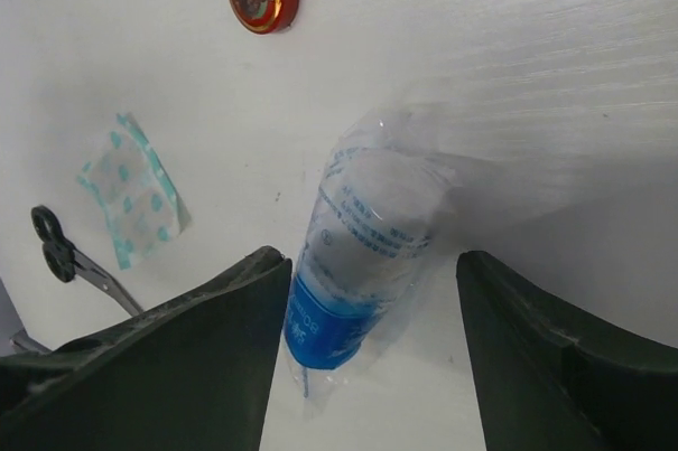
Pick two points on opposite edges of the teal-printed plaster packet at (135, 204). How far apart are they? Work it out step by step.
True size ≈ 6.4 cm
Edge pixels: (104, 141), (157, 247)
Size in the image = √((157 - 104)² + (247 - 141)²) = 119 px
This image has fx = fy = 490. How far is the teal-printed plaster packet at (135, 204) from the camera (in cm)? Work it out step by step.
Depth = focal length × true size / size in the image = 490 × 6.4 / 119 = 26.4 cm
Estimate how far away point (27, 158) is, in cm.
33.3
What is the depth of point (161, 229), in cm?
25.7
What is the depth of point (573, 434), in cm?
6.6
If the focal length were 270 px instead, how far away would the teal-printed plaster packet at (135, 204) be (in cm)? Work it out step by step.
Depth = focal length × true size / size in the image = 270 × 6.4 / 119 = 14.5 cm
